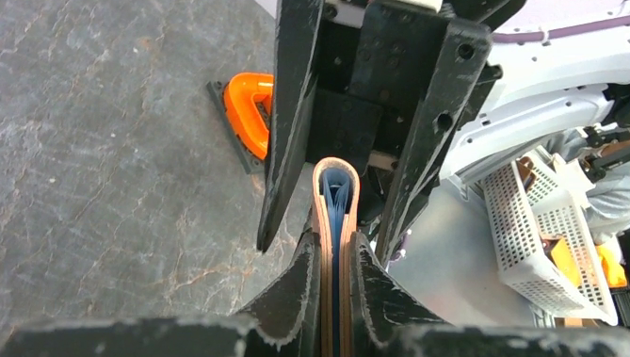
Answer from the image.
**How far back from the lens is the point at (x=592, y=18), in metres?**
0.35

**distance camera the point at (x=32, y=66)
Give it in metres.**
0.38

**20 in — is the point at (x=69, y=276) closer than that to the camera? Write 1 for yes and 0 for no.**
1

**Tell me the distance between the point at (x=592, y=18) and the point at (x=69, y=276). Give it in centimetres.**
49

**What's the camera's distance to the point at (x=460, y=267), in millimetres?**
663

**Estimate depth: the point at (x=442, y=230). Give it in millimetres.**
685

